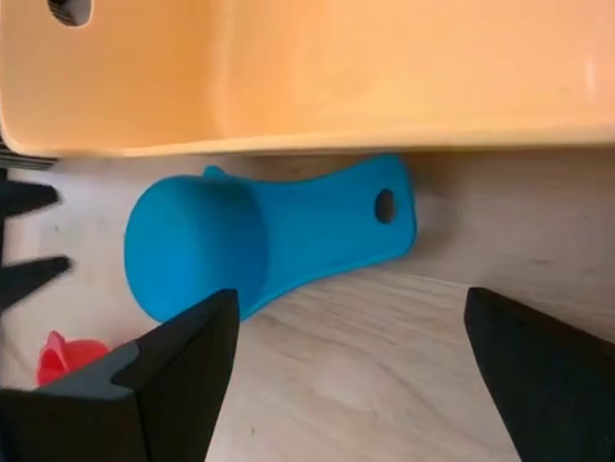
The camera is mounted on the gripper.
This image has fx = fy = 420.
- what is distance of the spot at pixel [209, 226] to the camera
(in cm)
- 13.8 centimeters
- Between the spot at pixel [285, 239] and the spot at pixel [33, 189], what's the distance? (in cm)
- 10.1 centimeters
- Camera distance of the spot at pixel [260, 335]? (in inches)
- 6.5 inches
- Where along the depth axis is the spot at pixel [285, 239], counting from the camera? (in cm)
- 14.4 centimeters
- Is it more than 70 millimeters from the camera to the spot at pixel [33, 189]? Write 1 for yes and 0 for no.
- 1
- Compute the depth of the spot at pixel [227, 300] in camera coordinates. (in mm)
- 96 millimeters
